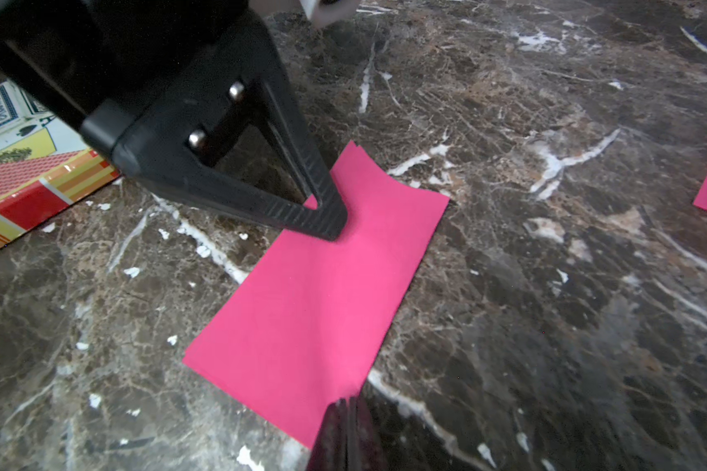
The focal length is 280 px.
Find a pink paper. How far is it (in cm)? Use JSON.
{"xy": [285, 349], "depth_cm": 11.2}
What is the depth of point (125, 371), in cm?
11.6
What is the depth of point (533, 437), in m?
0.093
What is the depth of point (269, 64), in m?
0.099
